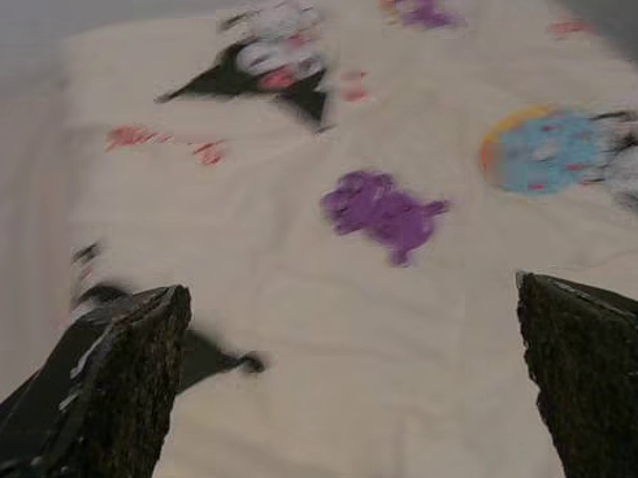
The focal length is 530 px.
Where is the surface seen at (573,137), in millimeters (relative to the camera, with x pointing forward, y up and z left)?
(569, 107, -266)

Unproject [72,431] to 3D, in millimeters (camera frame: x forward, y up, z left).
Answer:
(59, -22, 28)

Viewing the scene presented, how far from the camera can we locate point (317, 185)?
0.53 m

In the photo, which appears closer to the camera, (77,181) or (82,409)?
(82,409)

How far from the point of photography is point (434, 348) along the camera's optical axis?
1.311 feet

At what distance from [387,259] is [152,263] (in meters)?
0.20

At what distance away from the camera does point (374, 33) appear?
729 mm

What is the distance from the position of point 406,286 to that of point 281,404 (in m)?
0.14

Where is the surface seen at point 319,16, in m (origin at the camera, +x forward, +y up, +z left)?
(0.745, 0.308, 0.000)

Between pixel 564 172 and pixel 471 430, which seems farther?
pixel 564 172

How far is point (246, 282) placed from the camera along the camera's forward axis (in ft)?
1.46

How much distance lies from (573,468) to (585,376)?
16 millimetres

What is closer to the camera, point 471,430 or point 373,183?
point 471,430

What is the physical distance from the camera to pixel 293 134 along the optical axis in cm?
58.2

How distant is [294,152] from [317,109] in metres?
0.09

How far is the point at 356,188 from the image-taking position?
1.710 feet

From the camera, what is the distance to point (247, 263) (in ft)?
1.50

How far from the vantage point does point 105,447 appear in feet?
0.22

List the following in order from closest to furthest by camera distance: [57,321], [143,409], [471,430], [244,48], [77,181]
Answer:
[143,409], [471,430], [57,321], [77,181], [244,48]

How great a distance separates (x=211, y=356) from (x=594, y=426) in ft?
1.12

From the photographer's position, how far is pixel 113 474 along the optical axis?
6.9cm

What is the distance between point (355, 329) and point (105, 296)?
0.20m

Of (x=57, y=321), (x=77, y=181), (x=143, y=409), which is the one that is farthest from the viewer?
(x=77, y=181)
